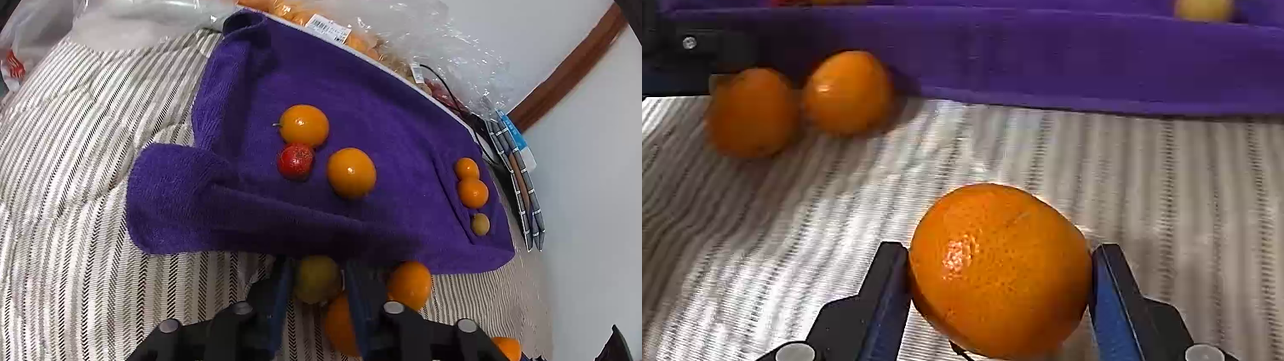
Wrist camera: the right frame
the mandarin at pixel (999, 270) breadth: 4 cm.
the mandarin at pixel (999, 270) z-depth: 10 cm.
